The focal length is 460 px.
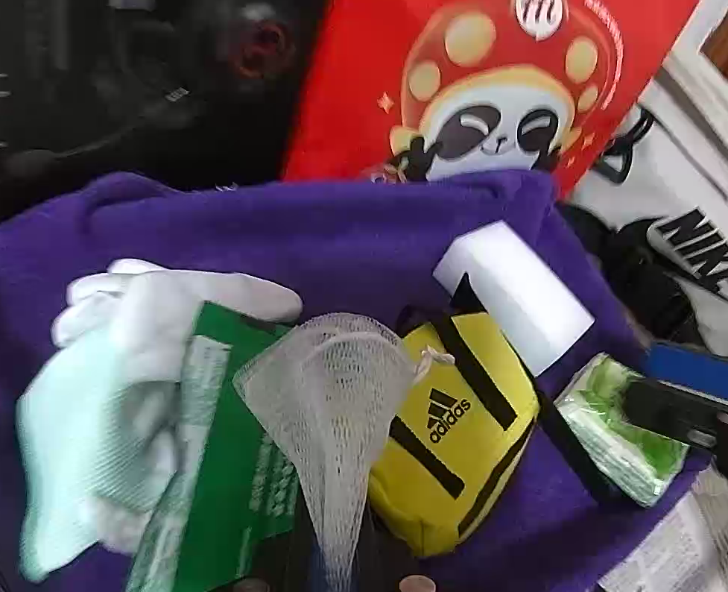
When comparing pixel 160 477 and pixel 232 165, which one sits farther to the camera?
pixel 232 165

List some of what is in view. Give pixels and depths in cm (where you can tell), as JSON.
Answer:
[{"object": "purple towel", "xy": [321, 238], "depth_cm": 23.2}, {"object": "green tissue pack", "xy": [619, 439], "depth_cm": 18.9}, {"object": "white sponge block", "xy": [515, 297], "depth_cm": 22.2}, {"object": "green packet", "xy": [224, 491], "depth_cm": 12.5}, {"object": "white mesh net", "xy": [328, 387]}, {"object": "white glove", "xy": [127, 372], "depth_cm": 12.6}]

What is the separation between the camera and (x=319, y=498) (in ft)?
0.353

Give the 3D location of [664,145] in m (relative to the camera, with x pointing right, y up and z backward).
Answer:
(0.227, 0.126, -0.282)

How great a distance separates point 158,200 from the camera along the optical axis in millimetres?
184

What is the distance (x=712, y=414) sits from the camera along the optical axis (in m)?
0.126

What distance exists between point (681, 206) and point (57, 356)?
0.399 metres

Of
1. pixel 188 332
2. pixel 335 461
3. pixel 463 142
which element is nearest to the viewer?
pixel 335 461

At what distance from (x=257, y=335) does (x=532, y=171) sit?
0.691 feet

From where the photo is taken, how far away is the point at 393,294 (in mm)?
235

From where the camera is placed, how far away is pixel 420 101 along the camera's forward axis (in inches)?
8.47

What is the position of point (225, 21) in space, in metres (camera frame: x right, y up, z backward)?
(-0.051, 0.112, -0.152)

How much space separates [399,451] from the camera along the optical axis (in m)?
0.158

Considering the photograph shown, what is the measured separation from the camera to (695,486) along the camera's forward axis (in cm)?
24.0

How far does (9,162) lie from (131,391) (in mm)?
119

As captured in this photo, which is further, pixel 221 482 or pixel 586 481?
pixel 586 481

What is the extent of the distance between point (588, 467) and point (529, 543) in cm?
5.2

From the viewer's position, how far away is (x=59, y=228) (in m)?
0.158
